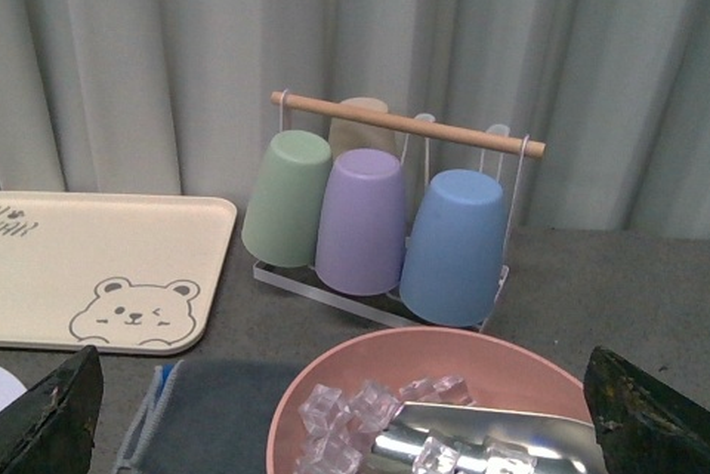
* **approach-axis distance from the fingertips to the metal scoop @ 570,462:** 12.5cm
* **L/R of the metal scoop @ 570,462 w.r.t. gripper:** right
